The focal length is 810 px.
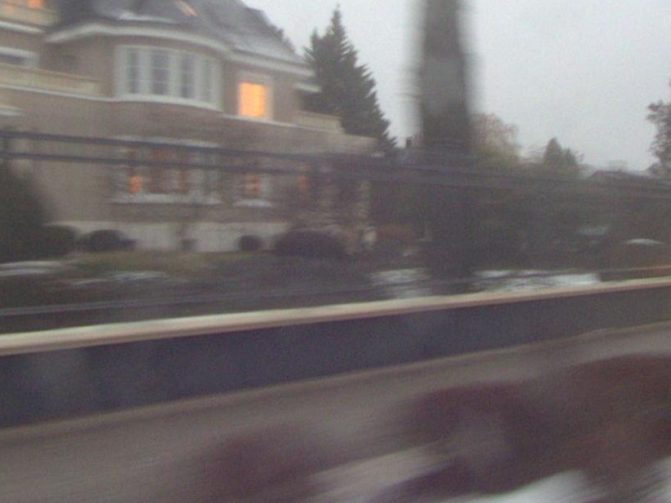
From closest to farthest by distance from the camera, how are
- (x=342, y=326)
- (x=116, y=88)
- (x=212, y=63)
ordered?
1. (x=342, y=326)
2. (x=116, y=88)
3. (x=212, y=63)

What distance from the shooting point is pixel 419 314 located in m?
8.19

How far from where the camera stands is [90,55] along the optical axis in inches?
1090

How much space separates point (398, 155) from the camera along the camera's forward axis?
26.5ft

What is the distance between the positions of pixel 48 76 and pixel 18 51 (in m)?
2.69

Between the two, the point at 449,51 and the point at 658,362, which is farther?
the point at 449,51

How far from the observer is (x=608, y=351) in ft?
28.6

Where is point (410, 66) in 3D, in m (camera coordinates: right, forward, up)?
(1.00, 10.74, 2.37)

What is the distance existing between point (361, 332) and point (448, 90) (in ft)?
13.5

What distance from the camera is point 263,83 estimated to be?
3382cm

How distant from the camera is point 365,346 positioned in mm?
7671

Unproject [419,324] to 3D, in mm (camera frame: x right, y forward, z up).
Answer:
(841, 8171, -699)

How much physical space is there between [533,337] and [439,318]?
1.73 m

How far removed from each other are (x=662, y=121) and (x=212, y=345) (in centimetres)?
3727

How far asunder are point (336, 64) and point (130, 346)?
64.1 metres

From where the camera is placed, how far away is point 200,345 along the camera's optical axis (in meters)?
6.37

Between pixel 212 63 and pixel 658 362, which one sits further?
pixel 212 63

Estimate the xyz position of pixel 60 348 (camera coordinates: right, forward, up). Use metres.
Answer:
(-1.88, 5.53, -0.64)

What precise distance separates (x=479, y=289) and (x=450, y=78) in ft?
8.81

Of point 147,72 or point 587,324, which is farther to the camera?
point 147,72

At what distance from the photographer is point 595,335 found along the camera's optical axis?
9907mm

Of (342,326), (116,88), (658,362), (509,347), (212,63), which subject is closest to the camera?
(342,326)

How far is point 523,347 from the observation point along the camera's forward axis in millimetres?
8951
